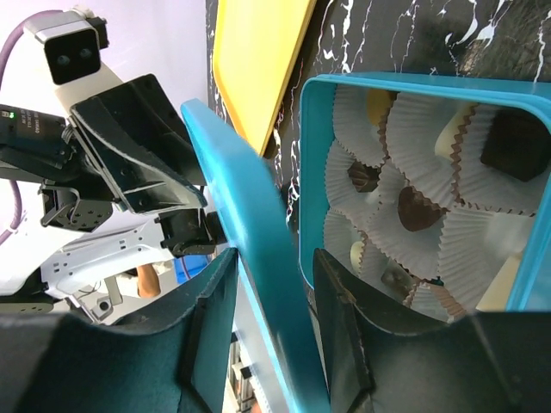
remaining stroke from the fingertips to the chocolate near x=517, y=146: 4.5 cm
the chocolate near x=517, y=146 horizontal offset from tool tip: right by 11.7 cm
